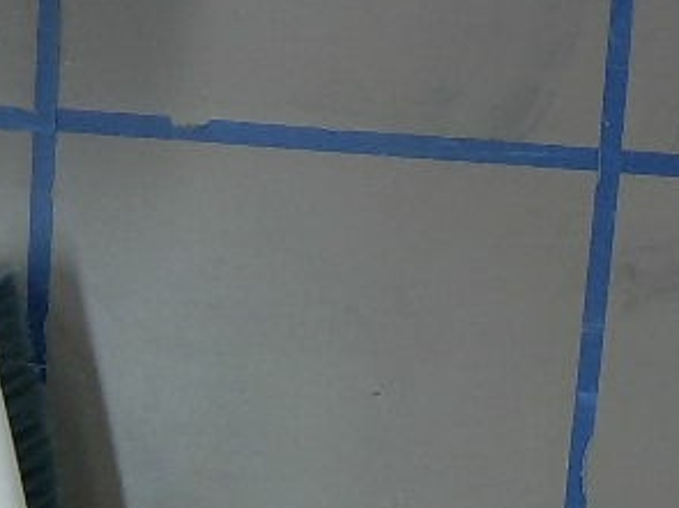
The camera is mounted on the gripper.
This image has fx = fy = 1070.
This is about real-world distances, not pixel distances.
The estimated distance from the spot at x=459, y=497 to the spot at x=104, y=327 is 17 cm.
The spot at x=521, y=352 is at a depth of 46 cm.
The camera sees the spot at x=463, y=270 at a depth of 46 cm.
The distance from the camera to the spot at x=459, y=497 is 47 cm.
